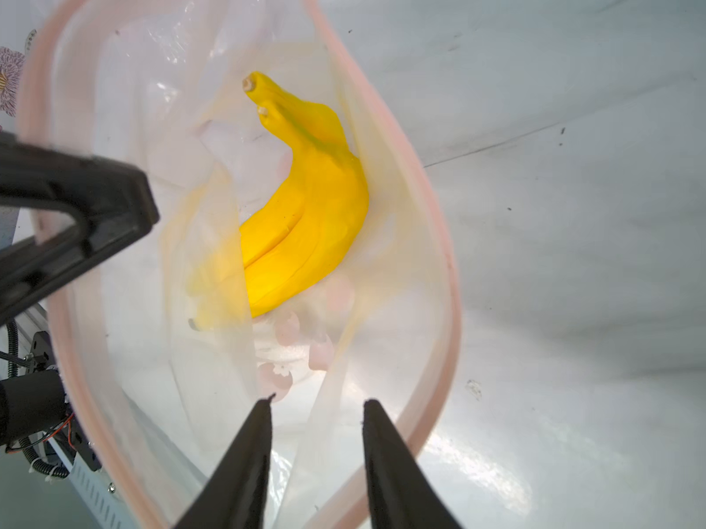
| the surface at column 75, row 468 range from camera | 33cm |
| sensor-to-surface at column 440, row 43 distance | 20cm |
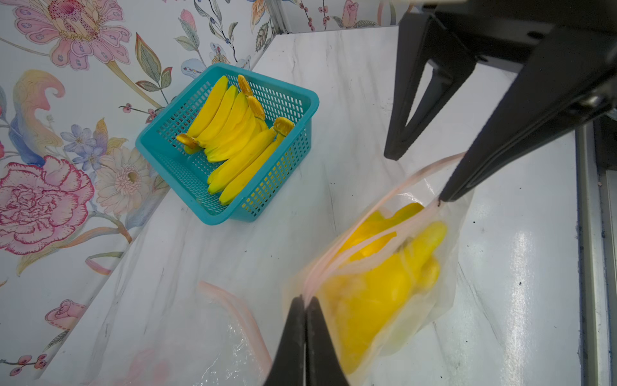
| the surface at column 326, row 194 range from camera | 39cm |
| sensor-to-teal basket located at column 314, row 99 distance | 36cm |
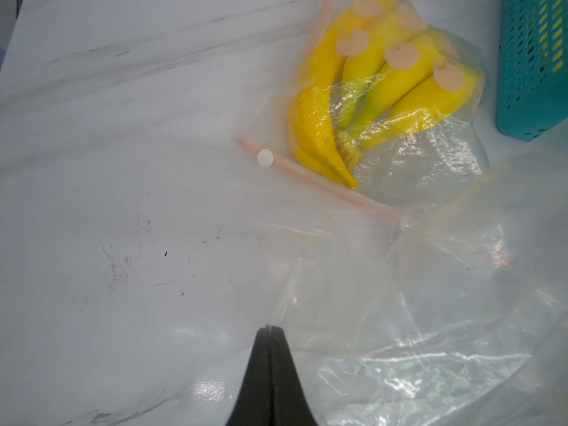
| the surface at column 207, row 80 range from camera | 25cm |
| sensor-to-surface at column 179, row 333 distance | 21cm |
